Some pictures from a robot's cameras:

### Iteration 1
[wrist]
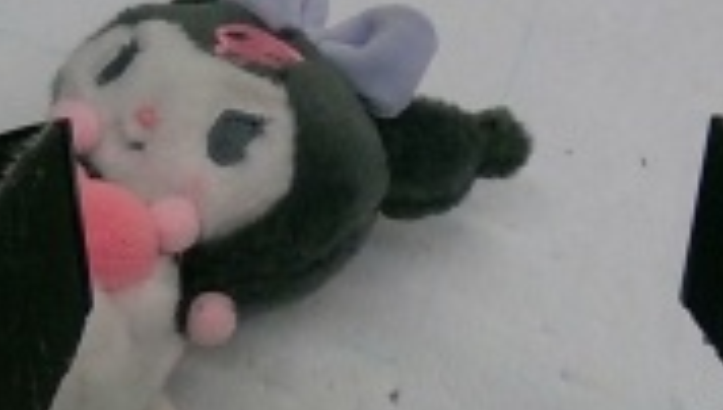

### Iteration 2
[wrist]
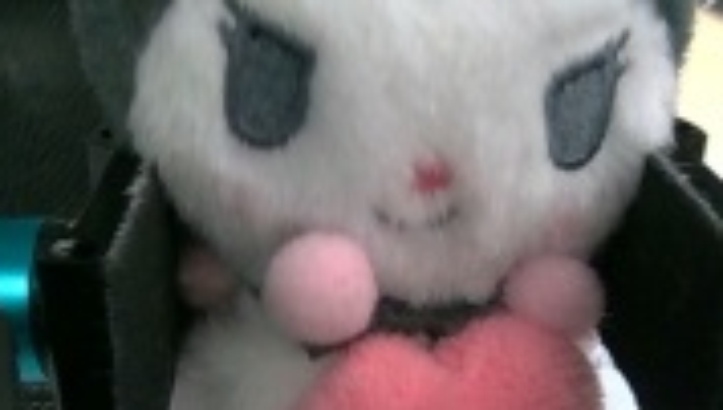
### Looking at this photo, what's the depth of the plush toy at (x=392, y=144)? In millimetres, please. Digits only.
106

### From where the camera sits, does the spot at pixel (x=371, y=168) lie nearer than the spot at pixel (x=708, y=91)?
Yep.

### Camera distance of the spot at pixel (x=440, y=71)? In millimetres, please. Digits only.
104

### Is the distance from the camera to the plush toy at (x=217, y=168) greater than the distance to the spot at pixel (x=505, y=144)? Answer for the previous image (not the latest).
Nope.

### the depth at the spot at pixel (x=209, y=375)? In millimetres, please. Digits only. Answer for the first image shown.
180

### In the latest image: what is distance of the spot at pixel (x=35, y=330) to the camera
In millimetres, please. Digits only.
81

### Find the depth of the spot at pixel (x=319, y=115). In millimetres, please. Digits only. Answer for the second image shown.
107

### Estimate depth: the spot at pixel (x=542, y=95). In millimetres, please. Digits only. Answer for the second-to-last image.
248

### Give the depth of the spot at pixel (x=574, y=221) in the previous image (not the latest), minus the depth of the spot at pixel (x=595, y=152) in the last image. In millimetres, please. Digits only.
123

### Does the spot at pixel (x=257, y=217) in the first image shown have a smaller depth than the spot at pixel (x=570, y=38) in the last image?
Nope.

